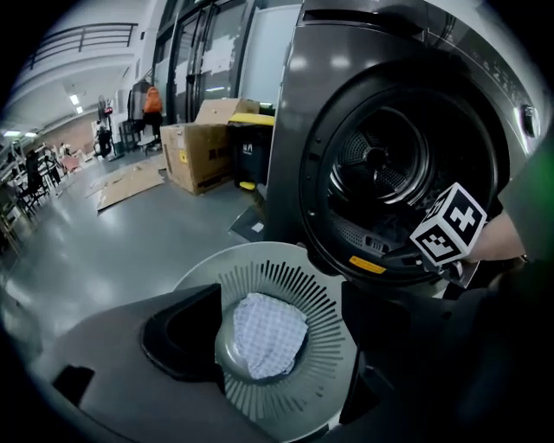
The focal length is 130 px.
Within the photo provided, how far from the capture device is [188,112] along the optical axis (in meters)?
1.357

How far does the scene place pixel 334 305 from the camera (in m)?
0.252

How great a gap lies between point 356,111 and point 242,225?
2.182 feet

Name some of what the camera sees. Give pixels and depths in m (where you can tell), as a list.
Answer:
- round pale-grey plastic basket [325,316]: 0.271 m
- glossy grey floor [130,226]
- dark grey front-loading machine [346,52]
- crumpled white checked cloth [268,333]: 0.312 m

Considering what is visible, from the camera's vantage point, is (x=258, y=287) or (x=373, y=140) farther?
(x=373, y=140)

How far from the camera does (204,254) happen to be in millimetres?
525

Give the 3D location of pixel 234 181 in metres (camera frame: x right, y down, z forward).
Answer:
(-0.408, -0.347, 1.089)

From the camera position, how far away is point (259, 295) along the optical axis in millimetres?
391

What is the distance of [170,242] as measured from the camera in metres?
0.524

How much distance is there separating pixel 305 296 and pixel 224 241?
1.465 feet

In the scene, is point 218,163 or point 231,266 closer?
point 231,266

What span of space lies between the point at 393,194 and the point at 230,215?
2.930 feet

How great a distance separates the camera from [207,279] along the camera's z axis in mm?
229

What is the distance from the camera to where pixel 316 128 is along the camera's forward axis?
184 mm

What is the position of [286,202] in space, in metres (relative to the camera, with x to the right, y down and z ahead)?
(0.014, -0.040, 0.281)

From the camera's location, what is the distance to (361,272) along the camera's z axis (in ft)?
0.990

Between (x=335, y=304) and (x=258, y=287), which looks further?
(x=258, y=287)

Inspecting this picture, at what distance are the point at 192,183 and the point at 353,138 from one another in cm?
99.5
